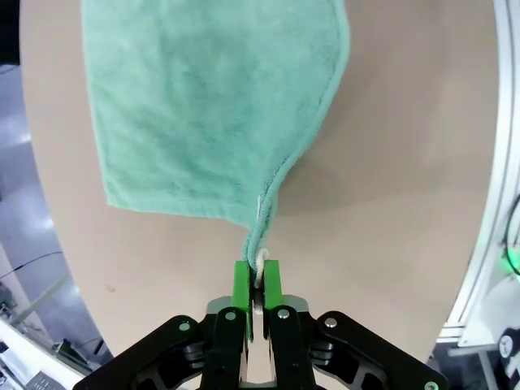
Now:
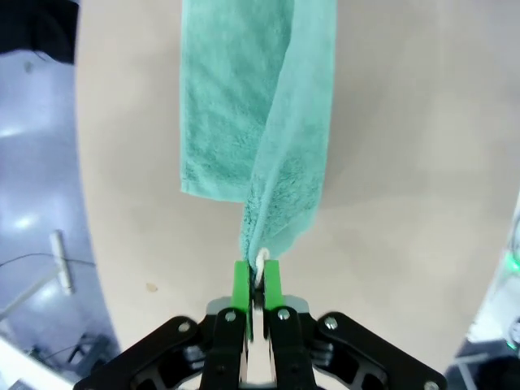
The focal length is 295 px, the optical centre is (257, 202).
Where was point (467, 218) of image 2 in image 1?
[406, 223]
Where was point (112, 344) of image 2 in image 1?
hidden
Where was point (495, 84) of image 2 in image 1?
[430, 50]
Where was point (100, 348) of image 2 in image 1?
hidden
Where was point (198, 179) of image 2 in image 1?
[117, 194]
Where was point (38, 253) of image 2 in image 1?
[59, 251]
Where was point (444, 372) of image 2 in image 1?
hidden
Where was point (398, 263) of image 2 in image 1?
[322, 274]
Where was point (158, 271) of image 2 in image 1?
[110, 274]
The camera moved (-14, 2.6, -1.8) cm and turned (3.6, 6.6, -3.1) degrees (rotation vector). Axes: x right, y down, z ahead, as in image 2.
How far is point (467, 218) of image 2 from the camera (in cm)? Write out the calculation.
In image 1: (406, 223)
Lens distortion: too large to triangulate
Estimated depth ≈ 29.1 cm
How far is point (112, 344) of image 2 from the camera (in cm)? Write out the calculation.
In image 1: hidden, so can't triangulate
Estimated depth ≈ 179.2 cm
